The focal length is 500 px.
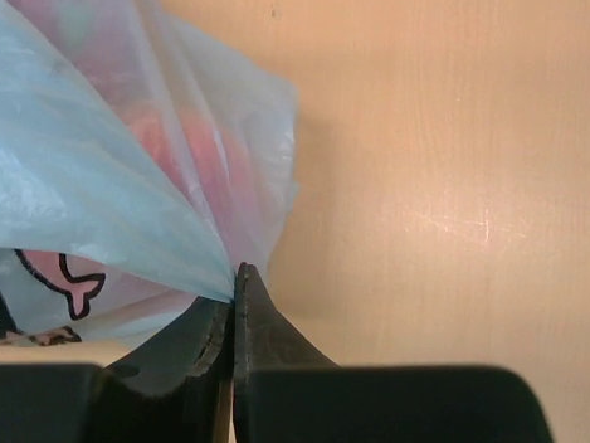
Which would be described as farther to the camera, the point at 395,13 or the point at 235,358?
the point at 395,13

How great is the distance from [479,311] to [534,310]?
0.91 inches

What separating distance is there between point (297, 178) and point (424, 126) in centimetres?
6.6

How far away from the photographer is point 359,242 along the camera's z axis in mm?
241

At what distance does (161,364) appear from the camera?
77mm

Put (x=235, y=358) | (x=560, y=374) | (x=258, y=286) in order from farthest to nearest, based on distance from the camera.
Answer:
(x=560, y=374), (x=258, y=286), (x=235, y=358)

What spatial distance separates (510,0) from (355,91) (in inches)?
3.38

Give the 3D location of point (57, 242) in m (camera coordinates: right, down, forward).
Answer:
(-0.056, 0.005, 0.113)

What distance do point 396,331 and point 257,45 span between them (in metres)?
0.16

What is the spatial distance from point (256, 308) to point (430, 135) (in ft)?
0.55

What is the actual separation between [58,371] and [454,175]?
0.23 meters

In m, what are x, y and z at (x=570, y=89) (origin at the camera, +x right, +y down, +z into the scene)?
(0.128, -0.061, 0.240)

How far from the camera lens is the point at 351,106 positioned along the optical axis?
0.817ft

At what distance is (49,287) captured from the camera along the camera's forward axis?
0.15 metres

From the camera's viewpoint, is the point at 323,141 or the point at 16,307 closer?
the point at 16,307

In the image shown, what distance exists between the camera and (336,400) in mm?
33

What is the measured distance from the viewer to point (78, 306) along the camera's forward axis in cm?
15.4

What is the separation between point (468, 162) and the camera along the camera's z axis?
0.790ft

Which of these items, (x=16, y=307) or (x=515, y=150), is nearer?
(x=16, y=307)

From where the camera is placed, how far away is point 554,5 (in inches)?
9.65

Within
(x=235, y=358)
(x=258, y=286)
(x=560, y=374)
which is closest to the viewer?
(x=235, y=358)

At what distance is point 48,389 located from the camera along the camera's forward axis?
0.03 meters

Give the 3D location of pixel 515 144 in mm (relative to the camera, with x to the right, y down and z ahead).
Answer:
(103, -36, 240)
